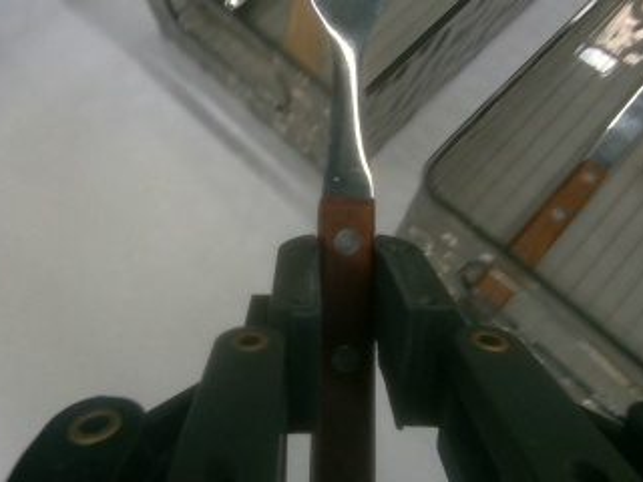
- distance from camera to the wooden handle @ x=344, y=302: 8.9 centimeters
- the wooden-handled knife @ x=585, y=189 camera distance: 22.0 centimeters
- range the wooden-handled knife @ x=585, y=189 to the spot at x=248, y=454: 22.8 centimeters
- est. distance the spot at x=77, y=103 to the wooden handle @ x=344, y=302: 22.8 centimeters
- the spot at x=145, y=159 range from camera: 23.2 centimeters
